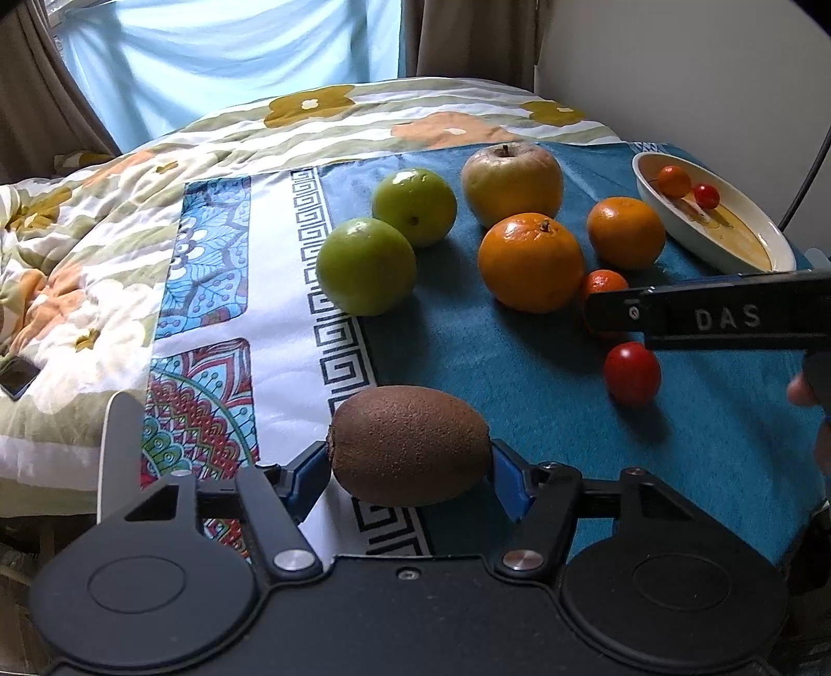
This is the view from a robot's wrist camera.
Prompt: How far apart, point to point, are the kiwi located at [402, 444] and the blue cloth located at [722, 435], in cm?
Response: 19.0 cm.

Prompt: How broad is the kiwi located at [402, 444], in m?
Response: 0.059 m.

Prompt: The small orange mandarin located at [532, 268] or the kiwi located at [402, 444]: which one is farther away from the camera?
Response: The small orange mandarin.

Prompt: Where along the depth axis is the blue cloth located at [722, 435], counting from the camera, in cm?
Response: 16.8 cm.

